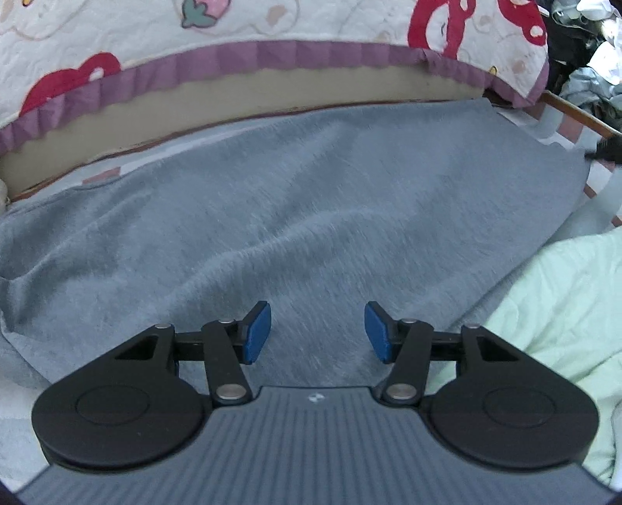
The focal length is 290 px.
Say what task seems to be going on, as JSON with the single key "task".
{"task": "handling or spreading out a grey cloth"}
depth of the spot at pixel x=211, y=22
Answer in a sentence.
Along the camera's viewing axis, the spot at pixel x=211, y=22 is 0.292m out.
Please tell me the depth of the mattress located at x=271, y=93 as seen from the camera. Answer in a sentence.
The mattress located at x=271, y=93 sits 0.417m from the camera.
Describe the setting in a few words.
A bedroom, beside a bed
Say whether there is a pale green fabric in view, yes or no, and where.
Yes, at the right side.
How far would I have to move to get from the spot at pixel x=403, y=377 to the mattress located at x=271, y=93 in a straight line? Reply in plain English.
Straight-line distance, the spot at pixel x=403, y=377 to the mattress located at x=271, y=93: 0.457m.
